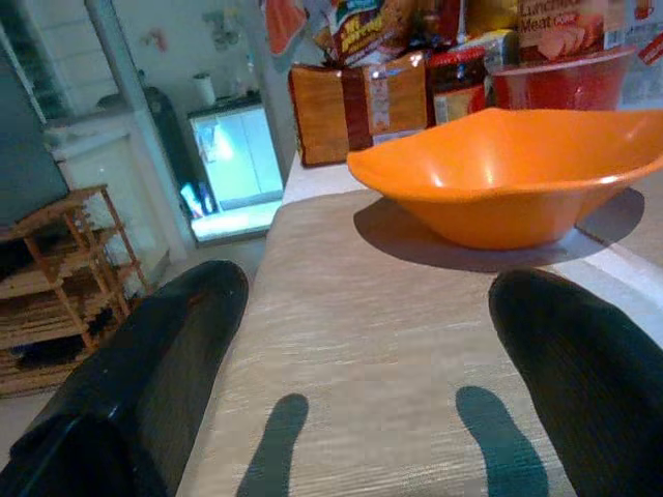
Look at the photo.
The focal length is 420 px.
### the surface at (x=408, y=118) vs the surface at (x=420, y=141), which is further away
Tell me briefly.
My answer is the surface at (x=408, y=118).

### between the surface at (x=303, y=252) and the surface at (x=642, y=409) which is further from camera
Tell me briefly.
The farther one is the surface at (x=303, y=252).

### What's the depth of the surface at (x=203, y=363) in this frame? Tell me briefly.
About 80 mm.

